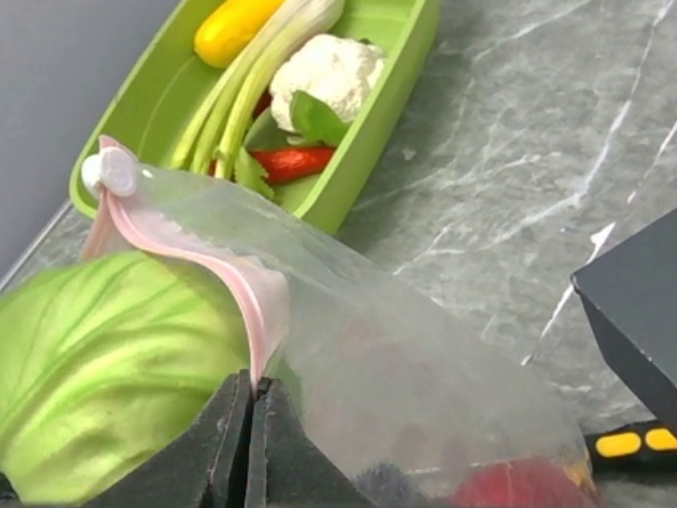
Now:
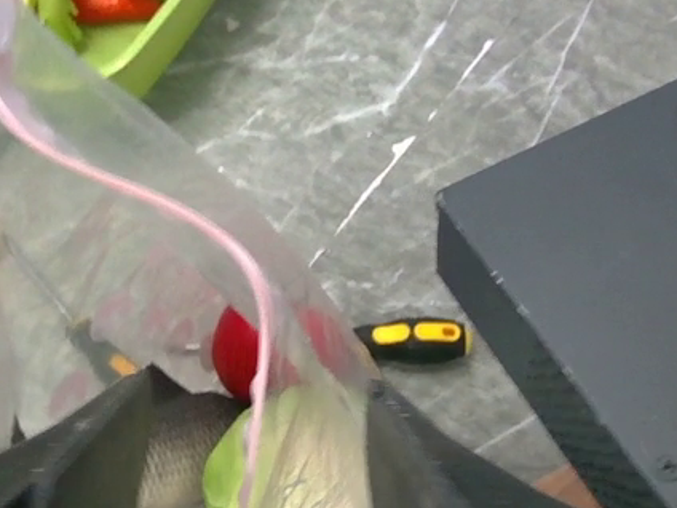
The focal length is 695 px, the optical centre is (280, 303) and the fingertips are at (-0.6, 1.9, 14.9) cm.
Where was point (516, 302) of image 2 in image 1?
[672, 380]
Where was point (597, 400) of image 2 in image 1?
out of view
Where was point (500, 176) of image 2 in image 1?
[642, 245]
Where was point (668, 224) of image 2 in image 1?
out of view
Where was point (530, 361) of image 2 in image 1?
out of view
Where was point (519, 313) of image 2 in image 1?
out of view
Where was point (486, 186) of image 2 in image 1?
[626, 258]
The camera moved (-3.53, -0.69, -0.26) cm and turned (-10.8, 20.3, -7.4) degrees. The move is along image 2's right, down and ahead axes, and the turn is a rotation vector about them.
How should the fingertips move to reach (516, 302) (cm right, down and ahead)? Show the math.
In image 1: (672, 380)
Lens distortion: small
With the camera's turn undone = (672, 380) rotated by (10.8, -20.3, 7.4) degrees = (387, 275)
Parallax in x = 387 - 516 = -129 px
Pixels from centre = 387 - 280 = 107 px
Depth = (focal length × move right - pixels from centre × move ahead) / parallax = (695 × (-3.53) - 107 × (-0.26)) / (-129) = (-2453.35 - (-27.82)) / (-129) = -2425.53 / (-129) = 18.8 cm
Right of the camera = (x - centre x) × depth / focal length = (516 - 280) × 18.8 / 695 = 6.4 cm
Down from the camera = (y - centre y) × depth / focal length = (302 - 303) × 18.8 / 695 = 0.0 cm
From the fingertips = (right, down, depth) - fingertips = (6.4, 0.0, 18.8) - (-0.6, 1.9, 14.9) = (7.0, -1.9, 3.9) cm
If I closed now, would that point be between the fingertips? no
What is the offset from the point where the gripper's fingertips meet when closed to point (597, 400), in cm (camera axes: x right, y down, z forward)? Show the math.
In image 1: out of view, so can't triangulate
Depth ≈ 17.1 cm
Right of the camera = (x - centre x) × depth / focal length = (597 - 280) × 17.1 / 695 = 7.8 cm
Down from the camera = (y - centre y) × depth / focal length = (400 - 303) × 17.1 / 695 = 2.4 cm
From the fingertips = (right, down, depth) - fingertips = (7.8, 2.4, 17.1) - (-0.6, 1.9, 14.9) = (8.4, 0.5, 2.2) cm
If I closed now, would that point be between the fingertips? no
